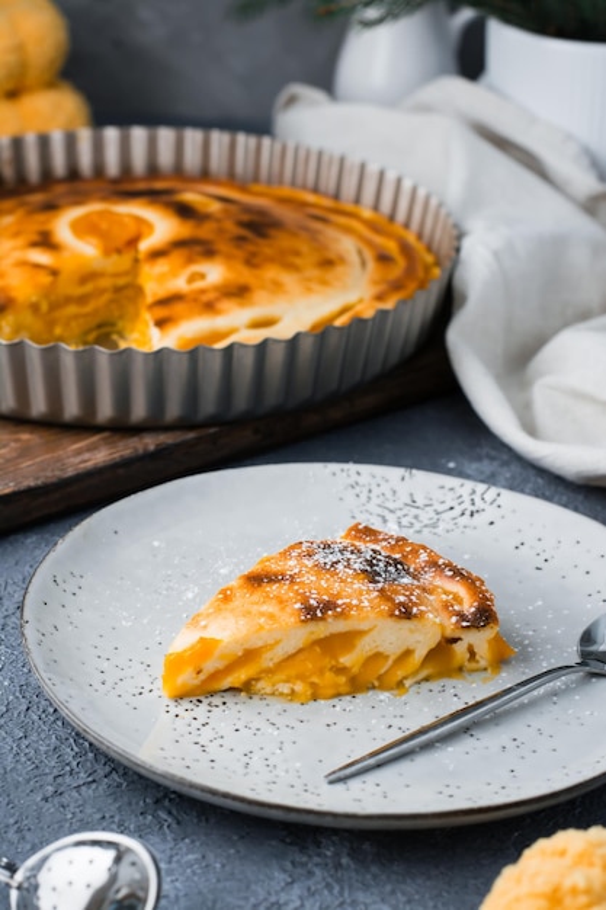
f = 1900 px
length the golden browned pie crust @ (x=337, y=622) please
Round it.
5 in

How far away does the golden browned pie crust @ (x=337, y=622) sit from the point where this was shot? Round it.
26 in

